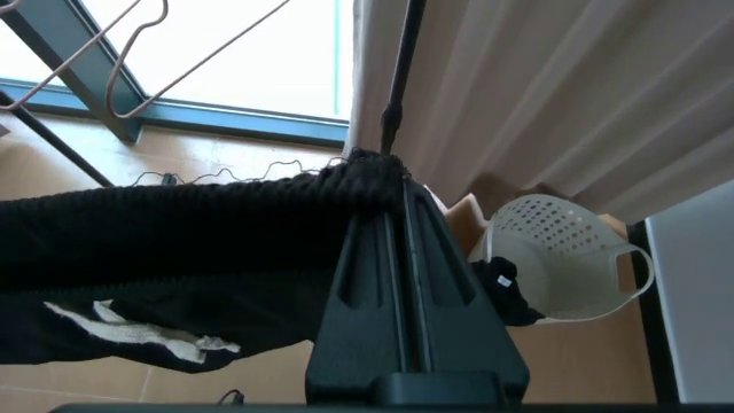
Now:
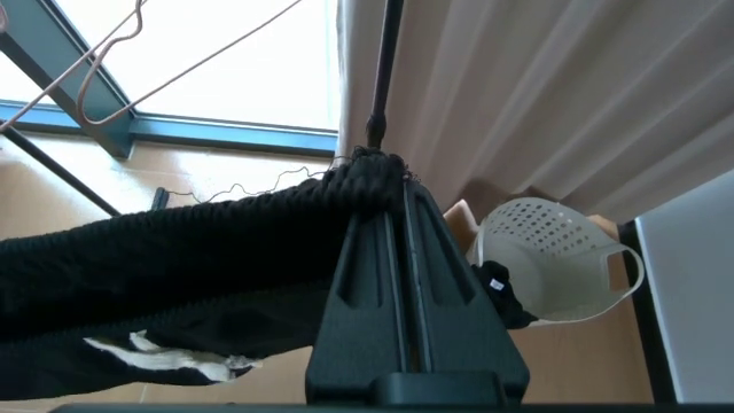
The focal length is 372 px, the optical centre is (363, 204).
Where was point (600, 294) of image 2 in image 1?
[608, 294]
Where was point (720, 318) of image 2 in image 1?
[730, 322]
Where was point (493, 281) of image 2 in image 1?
[501, 277]
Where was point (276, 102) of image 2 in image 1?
[287, 90]
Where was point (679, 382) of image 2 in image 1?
[683, 381]
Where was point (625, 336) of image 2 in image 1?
[630, 337]
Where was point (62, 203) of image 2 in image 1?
[70, 185]
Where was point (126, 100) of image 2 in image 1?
[136, 84]
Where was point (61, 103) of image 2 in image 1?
[70, 85]
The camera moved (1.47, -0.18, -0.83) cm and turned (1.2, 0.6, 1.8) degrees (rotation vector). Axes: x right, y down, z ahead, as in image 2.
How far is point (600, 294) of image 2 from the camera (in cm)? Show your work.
Match in image 1: (608, 294)
Lens distortion: small
Without the rotation = (608, 294) rotated by (-1.2, -0.6, -1.8) degrees = (606, 294)
Parallax in x = 606 - 600 = 6 px, too small to triangulate
Estimated depth ≈ 105.7 cm
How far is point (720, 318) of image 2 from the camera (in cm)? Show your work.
Match in image 1: (730, 322)
Lens distortion: too large to triangulate
Estimated depth ≈ 103.1 cm
